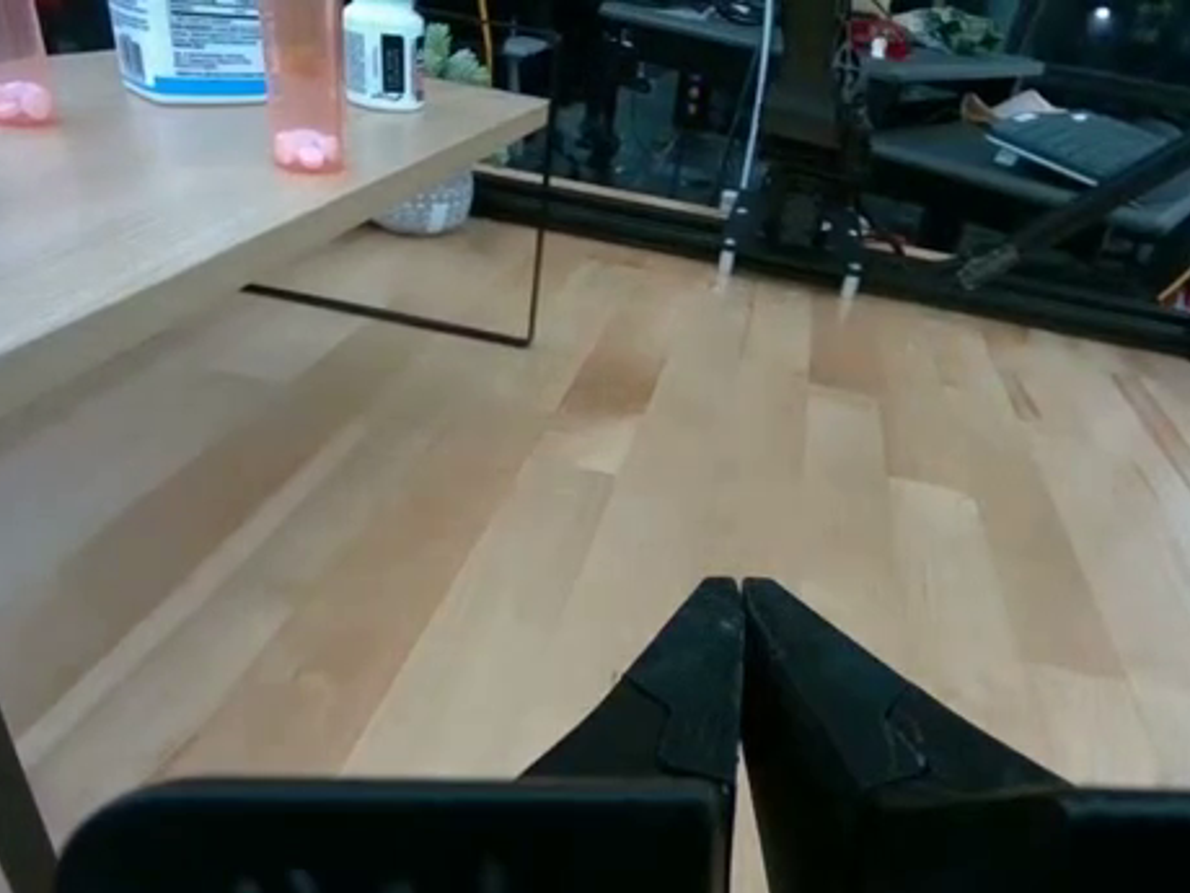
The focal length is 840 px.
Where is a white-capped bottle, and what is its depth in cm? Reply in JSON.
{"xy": [389, 76], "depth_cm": 38.8}
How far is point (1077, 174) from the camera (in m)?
0.769
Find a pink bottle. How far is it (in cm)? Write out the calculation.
Location: (303, 156)
Opposite edges: (267, 87), (339, 85)
Span in pixels = sqrt((339 - 267)^2 + (87 - 85)^2) = 72 px
True span: about 2.5 cm
Distance = focal length * true span / span in pixels = 840 * 2.5 / 72 = 29.2 cm
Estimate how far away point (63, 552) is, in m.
0.346
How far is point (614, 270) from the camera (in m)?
0.713
